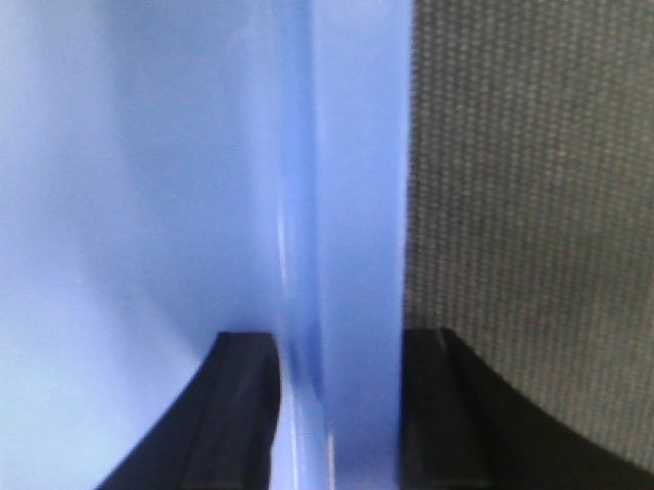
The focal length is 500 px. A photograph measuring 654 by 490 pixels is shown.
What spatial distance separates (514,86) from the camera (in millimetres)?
106

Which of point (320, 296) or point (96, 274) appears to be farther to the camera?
point (96, 274)

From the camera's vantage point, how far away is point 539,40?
4.07 inches

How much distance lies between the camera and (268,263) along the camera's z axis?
108 millimetres

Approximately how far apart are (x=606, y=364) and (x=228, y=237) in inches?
3.91

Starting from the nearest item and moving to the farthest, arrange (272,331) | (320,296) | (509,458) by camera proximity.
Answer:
(509,458)
(320,296)
(272,331)

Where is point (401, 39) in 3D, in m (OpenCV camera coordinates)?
(0.011, -0.027, 0.072)

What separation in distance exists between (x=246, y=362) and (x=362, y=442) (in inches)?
1.01

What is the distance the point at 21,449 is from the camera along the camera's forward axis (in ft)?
0.38

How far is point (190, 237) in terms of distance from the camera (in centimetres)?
11.7

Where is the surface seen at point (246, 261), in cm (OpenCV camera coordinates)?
(-1.8, 0.8, 11.1)

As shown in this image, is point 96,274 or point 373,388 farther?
point 96,274

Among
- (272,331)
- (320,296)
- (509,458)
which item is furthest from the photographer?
(272,331)

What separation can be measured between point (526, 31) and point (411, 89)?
2.7cm

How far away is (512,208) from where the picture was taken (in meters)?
0.12

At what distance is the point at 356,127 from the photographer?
3.00 inches

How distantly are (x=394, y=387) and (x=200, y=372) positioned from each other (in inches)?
1.38

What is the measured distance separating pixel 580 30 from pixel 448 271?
58mm

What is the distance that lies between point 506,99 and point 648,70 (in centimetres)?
2.9

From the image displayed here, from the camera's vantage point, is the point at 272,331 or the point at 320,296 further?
the point at 272,331

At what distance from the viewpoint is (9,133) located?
3.96 inches

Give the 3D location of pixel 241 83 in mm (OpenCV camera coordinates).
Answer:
(-17, -28, 98)

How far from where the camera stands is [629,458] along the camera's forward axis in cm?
13.5
